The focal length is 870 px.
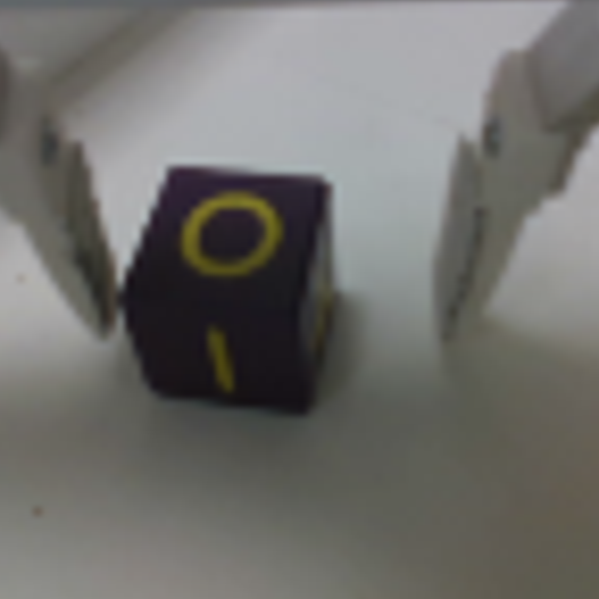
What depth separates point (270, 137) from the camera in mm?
223

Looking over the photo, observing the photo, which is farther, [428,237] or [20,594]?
[428,237]

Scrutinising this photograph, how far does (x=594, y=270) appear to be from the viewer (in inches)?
7.69

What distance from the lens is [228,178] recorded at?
169mm

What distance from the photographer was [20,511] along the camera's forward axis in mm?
168

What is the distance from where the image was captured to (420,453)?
0.171 meters

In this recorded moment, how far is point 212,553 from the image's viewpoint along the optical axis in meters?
0.162

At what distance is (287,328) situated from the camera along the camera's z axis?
150mm

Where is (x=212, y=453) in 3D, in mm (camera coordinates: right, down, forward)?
(-17, 30, 173)

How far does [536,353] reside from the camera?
0.599 feet

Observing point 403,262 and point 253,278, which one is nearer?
point 253,278

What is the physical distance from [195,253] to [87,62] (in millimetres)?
116

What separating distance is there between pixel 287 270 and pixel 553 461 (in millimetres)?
64

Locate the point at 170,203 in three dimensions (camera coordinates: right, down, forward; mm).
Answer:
(-24, -18, 165)

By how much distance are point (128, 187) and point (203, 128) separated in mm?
26

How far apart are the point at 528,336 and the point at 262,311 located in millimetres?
66

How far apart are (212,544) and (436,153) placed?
11.0cm

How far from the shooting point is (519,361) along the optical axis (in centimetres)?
18.2

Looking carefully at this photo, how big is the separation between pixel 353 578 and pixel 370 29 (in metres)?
0.160

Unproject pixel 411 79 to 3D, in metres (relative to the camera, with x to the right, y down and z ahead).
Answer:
(0.030, -0.060, 0.236)

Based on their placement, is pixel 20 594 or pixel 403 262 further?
pixel 403 262
